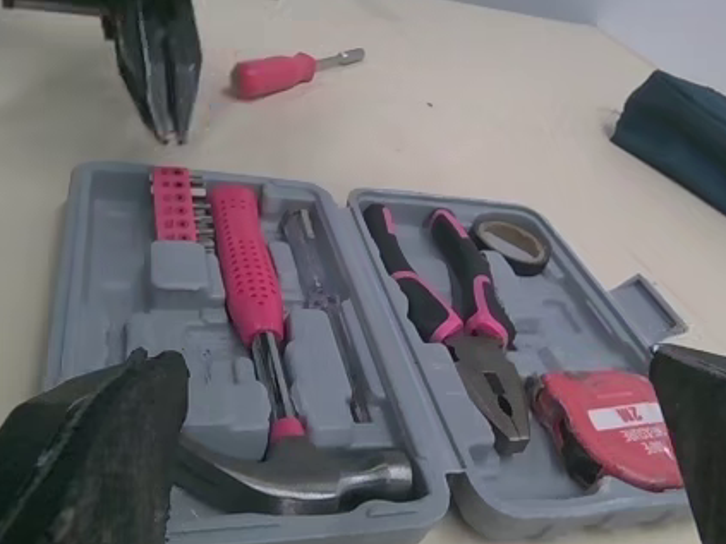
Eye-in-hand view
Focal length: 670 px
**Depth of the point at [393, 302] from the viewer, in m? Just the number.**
0.269

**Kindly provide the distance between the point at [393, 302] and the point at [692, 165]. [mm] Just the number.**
402

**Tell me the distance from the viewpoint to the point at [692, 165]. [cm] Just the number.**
55.7

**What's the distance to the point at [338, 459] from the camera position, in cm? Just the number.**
20.4

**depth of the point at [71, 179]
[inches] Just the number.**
11.3

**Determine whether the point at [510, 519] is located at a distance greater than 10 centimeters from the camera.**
Yep.

